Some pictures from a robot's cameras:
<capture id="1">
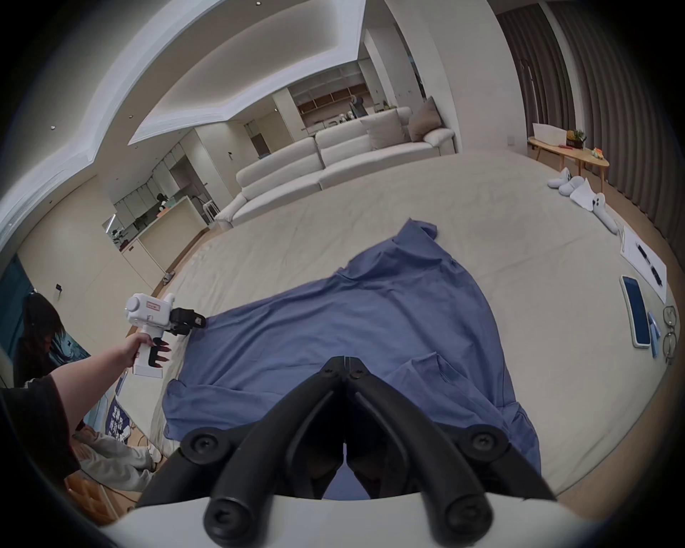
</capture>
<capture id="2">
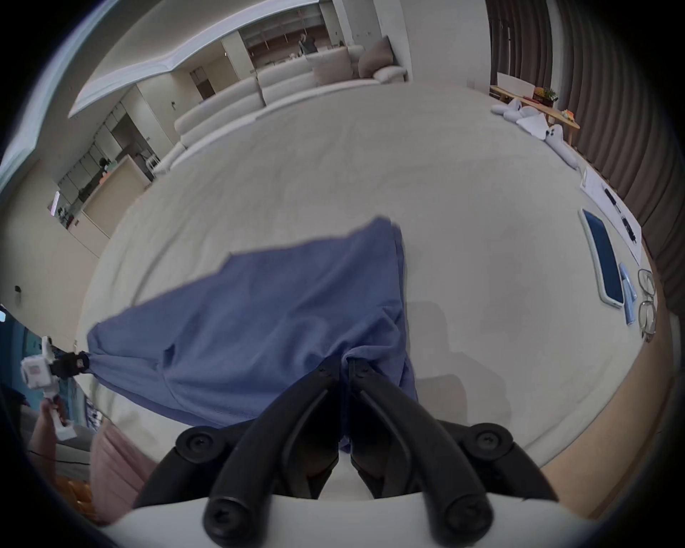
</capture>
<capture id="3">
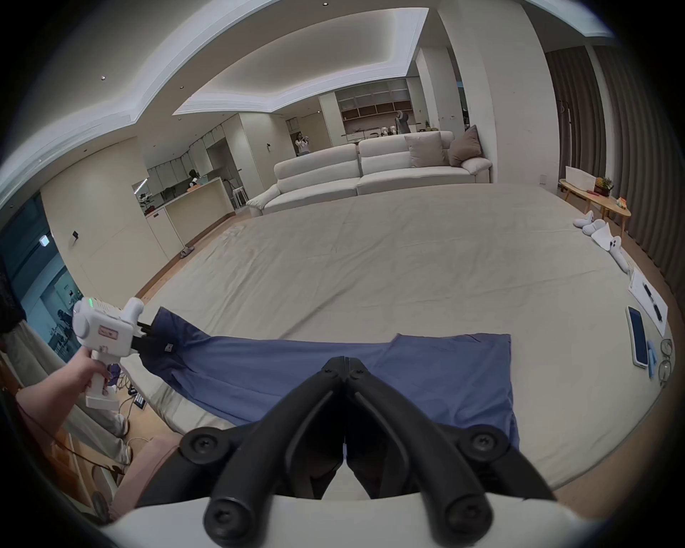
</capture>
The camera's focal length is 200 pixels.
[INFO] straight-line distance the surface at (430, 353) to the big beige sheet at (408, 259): 0.254 m
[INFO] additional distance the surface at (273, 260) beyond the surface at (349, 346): 0.317 m
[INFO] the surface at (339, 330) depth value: 0.353 m
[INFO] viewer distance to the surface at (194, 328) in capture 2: 0.180 m
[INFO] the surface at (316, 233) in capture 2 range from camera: 0.222 m
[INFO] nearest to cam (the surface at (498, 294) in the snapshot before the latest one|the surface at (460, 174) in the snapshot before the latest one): The surface at (498, 294) in the snapshot before the latest one
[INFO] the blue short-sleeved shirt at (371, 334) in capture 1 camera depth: 0.297 m
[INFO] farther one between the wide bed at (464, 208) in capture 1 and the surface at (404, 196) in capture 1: The surface at (404, 196) in capture 1
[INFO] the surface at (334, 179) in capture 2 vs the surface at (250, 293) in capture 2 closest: The surface at (250, 293) in capture 2
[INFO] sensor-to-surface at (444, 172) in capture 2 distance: 0.235 m
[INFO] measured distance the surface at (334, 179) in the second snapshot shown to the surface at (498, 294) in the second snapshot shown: 0.247 m
